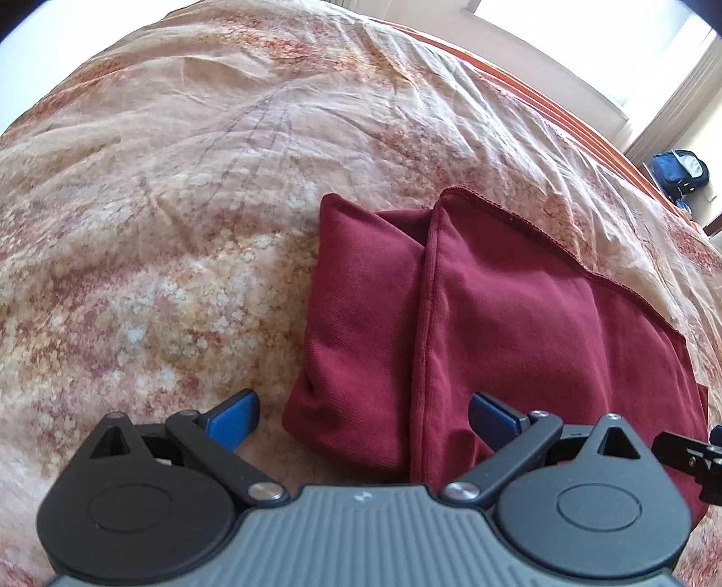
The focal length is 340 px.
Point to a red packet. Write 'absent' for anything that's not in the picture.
absent
